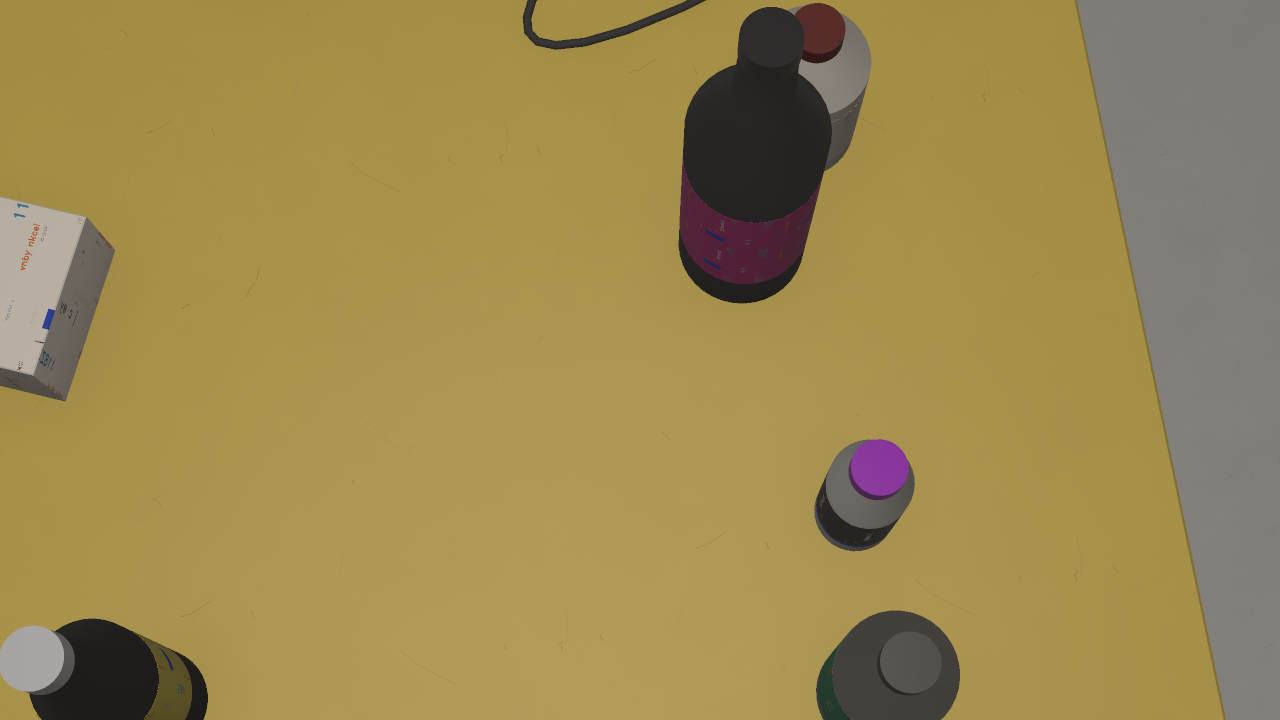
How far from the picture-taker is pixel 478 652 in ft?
3.66

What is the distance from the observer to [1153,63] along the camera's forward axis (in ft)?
6.73

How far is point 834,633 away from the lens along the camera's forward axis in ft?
3.67

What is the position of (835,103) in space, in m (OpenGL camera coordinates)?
(0.110, 0.144, -1.090)

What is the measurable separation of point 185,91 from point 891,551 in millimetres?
515

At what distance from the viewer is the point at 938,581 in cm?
112.5

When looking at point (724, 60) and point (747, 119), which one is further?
point (724, 60)

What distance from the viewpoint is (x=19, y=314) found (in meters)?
1.10

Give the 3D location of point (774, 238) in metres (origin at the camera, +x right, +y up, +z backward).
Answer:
(0.073, 0.066, -1.054)

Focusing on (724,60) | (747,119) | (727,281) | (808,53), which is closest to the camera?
(747,119)

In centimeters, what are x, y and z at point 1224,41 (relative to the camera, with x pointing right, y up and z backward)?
(61.8, 33.7, -205.7)

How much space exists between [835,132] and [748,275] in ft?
0.33

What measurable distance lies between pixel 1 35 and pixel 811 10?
51.6cm

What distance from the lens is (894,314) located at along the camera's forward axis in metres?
1.17

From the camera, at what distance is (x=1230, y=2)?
2.07 m

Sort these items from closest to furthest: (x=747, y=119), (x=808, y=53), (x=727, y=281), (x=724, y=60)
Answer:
(x=747, y=119) < (x=808, y=53) < (x=727, y=281) < (x=724, y=60)

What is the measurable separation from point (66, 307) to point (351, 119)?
0.21 metres

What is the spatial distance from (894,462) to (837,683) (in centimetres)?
11.8

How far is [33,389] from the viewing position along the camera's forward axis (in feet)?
3.74

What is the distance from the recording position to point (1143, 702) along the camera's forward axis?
110.7 cm

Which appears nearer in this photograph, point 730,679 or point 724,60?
point 730,679

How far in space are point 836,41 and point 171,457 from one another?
17.94 inches

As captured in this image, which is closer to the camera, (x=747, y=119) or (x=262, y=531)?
(x=747, y=119)
